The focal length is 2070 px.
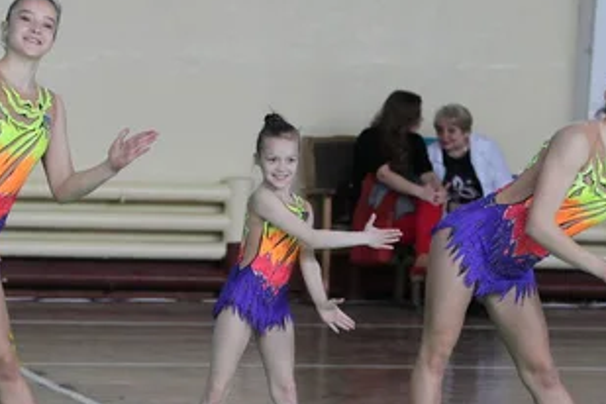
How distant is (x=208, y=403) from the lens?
23.9 ft

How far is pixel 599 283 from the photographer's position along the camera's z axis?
17103mm

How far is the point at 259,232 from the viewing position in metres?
7.35

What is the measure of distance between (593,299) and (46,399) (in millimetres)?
7993

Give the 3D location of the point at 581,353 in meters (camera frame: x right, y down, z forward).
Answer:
(1.74, 0.95, 12.91)

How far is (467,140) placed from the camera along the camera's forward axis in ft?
49.1

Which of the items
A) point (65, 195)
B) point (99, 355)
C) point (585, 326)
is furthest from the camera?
point (585, 326)

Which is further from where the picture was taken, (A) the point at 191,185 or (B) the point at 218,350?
(A) the point at 191,185

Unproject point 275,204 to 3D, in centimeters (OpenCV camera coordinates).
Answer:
(-10, 1, 726)

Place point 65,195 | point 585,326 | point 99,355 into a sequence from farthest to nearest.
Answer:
point 585,326
point 99,355
point 65,195

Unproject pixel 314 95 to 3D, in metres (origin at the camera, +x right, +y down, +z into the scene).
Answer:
(0.09, -0.83, 16.10)

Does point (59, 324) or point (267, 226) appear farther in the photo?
point (59, 324)

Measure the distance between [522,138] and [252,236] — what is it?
9467mm

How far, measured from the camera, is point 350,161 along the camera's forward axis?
52.2 ft

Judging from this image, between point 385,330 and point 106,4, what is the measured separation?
3523 millimetres

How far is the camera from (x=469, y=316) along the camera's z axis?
15.7 metres

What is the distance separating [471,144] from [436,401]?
798cm

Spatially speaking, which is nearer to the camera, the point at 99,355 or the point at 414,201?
the point at 99,355

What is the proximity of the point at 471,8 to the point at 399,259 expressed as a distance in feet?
6.94

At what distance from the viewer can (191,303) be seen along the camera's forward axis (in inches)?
627

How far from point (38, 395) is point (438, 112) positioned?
5.56m

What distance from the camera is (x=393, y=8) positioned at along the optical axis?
1626 cm

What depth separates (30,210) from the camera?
1542cm
